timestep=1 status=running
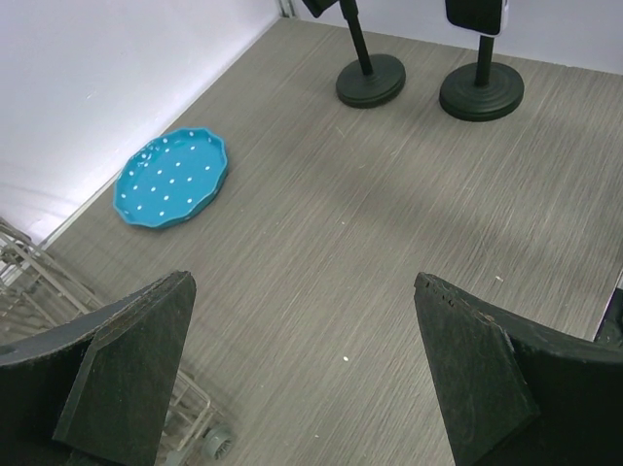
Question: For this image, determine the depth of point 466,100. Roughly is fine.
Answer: Approx. 53 centimeters

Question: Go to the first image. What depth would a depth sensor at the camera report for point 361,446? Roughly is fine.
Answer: Approx. 36 centimeters

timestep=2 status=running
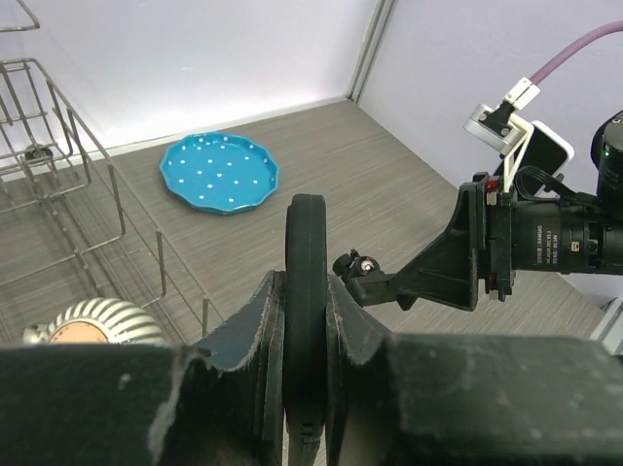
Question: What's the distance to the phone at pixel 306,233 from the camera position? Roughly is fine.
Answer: Approx. 12 centimeters

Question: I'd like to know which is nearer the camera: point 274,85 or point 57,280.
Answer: Point 57,280

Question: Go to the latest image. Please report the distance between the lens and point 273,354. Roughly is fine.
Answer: Approx. 8 centimeters

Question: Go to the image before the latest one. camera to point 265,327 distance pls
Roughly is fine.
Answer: Approx. 45 centimeters

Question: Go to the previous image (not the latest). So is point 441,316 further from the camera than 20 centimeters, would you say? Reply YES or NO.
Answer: NO

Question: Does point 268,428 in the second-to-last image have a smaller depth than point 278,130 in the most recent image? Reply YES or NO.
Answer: YES

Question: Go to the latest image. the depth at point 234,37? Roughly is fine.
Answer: Approx. 67 centimeters

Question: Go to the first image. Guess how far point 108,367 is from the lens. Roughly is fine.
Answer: Approx. 9 centimeters

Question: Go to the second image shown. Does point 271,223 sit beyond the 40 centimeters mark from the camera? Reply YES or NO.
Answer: YES

